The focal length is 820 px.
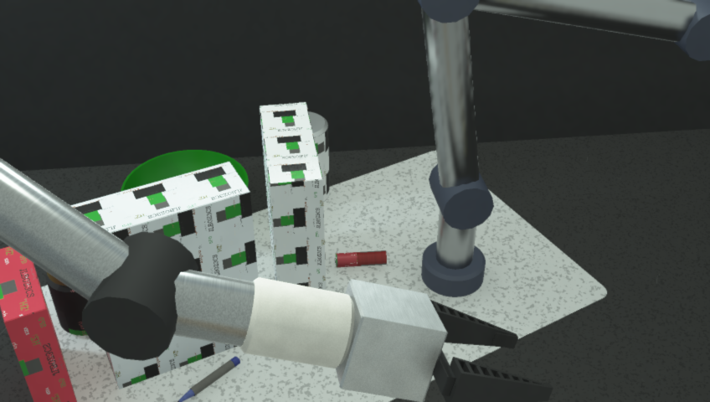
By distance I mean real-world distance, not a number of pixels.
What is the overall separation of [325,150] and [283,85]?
1.249ft

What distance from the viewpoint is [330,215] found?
1.14 m

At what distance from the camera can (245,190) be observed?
0.83 meters

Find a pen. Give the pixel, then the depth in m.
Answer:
[211, 378], 0.899 m

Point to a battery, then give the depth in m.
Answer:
[361, 259], 1.044 m

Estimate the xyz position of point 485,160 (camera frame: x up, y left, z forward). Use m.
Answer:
(0.062, -0.197, 1.244)

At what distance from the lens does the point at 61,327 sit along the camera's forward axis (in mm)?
970

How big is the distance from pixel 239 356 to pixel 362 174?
1.251 feet

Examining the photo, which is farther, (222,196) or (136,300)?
(222,196)

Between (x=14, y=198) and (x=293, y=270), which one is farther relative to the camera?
(x=293, y=270)

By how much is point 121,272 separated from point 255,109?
98.4 cm

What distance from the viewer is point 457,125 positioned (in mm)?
869

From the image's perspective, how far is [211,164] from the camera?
45.65 inches

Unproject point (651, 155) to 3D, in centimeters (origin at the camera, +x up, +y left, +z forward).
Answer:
(7.0, -45.4, 125.5)

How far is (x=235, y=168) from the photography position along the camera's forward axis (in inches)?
44.76

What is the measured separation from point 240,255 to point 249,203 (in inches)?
2.65

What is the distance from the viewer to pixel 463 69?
2.723 feet

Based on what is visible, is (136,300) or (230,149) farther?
(230,149)

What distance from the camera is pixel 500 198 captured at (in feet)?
3.84
